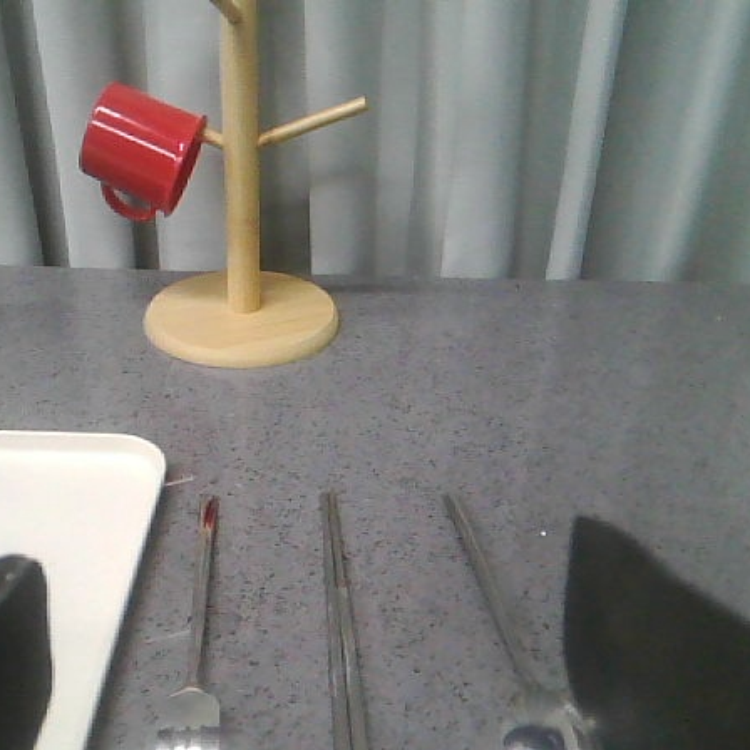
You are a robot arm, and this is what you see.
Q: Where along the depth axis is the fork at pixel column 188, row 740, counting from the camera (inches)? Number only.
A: 12.7
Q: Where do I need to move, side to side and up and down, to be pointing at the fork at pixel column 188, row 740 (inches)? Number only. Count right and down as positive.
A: -1.8, 6.8
